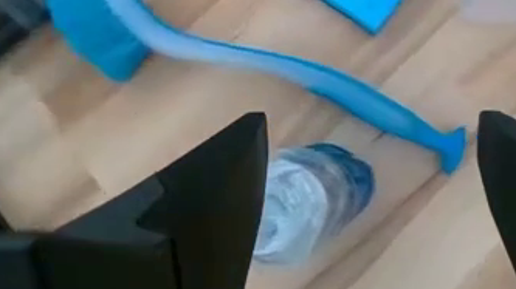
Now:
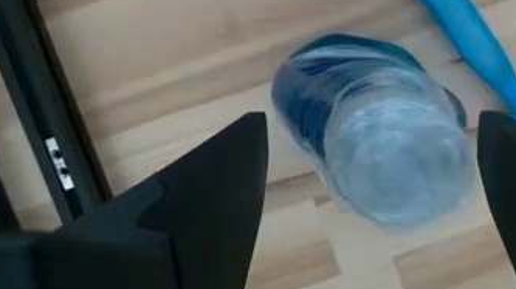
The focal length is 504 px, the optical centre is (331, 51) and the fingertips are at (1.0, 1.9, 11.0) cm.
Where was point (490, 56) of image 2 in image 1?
[402, 120]
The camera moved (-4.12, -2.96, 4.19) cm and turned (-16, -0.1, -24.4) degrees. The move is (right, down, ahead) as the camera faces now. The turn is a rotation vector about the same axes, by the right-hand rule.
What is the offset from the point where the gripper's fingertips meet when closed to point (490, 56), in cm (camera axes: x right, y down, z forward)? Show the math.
Match in image 1: (402, 120)
Lens distortion: small
Corrected for the turn = (402, 120) rotated by (16, 0.1, 24.4) degrees = (397, 6)
Disparity in x = 397 - 490 = -93 px
Pixels from centre = 397 - 331 = 66 px
Depth = (focal length * move right - pixels from centre * move ahead) / disparity = (504 * (-4.12) - 66 * 4.19) / (-93) = (-2076.48 - 276.54) / (-93) = -2353.02 / (-93) = 25.3 cm
Right of the camera = (x - centre x) * depth / focal length = (490 - 331) * 25.3 / 504 = 8.0 cm
Down from the camera = (y - centre y) * depth / focal length = (56 - 51) * 25.3 / 504 = 0.3 cm
From the fingertips = (right, down, depth) - fingertips = (8.0, 0.3, 25.3) - (1.0, 1.9, 11.0) = (7.0, -1.6, 14.3) cm
Between the fingers? no
